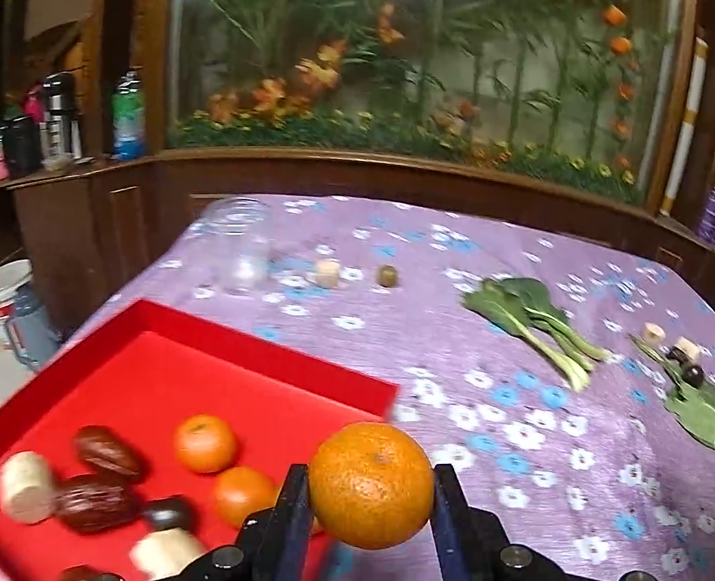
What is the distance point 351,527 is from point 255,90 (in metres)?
1.43

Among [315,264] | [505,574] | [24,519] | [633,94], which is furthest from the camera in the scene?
[633,94]

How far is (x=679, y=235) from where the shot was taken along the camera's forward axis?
122.8 cm

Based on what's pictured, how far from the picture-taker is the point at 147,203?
1377 mm

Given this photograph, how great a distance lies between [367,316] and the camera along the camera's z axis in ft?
1.35

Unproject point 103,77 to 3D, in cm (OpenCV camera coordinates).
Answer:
(-90.6, -82.1, 118.6)

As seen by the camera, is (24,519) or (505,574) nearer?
(505,574)

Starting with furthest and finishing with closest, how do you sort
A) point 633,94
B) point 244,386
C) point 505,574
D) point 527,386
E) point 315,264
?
point 633,94
point 315,264
point 527,386
point 244,386
point 505,574

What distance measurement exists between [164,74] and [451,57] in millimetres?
955

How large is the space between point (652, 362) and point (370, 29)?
123.6 cm

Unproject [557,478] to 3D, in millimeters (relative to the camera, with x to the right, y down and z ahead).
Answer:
(139, 125, 246)

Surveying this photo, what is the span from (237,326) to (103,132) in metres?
1.36

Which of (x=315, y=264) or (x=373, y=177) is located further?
(x=373, y=177)

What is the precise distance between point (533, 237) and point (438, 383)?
463 millimetres

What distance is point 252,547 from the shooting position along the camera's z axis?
0.08 m

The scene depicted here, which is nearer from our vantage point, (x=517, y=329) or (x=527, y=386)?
(x=527, y=386)

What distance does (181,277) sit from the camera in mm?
446

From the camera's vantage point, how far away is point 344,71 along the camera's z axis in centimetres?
123.7

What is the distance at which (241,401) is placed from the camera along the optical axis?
287mm

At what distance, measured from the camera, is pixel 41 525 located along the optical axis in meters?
0.17

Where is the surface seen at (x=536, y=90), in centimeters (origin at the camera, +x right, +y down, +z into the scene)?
(59.6, -71.6, 124.8)

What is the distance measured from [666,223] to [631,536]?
1.52m

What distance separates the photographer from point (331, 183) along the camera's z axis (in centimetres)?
134.2
